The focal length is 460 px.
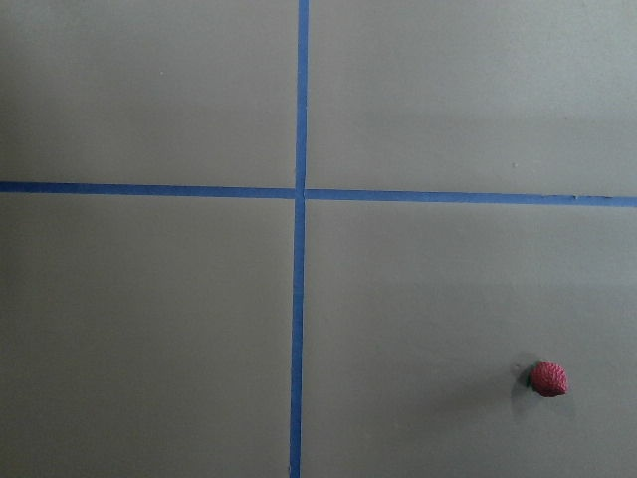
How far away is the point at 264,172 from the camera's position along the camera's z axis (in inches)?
17.26

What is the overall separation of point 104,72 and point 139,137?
7.3 cm

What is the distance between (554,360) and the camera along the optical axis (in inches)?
17.16

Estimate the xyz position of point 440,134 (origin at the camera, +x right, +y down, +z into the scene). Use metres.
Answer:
(0.117, -0.103, 0.448)

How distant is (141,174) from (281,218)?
0.448 ft

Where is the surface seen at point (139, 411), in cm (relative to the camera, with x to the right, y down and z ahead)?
(-16.2, 15.4, 41.8)

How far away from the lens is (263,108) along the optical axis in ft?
1.452

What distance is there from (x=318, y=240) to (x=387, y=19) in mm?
228

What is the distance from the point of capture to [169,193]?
434mm

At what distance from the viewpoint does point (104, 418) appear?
1.368ft

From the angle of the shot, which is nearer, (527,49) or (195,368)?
(195,368)

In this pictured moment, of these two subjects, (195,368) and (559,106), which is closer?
(195,368)

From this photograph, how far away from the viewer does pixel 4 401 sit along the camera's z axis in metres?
0.415

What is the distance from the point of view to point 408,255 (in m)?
0.438

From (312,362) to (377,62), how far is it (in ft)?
0.965

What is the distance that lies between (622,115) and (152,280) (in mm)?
483

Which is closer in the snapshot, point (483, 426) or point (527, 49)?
point (483, 426)

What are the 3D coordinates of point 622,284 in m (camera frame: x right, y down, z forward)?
(0.292, 0.041, 0.444)

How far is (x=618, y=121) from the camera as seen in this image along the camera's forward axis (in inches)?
17.93

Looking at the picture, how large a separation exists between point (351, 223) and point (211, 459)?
0.821ft

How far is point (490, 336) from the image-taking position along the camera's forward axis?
0.435m
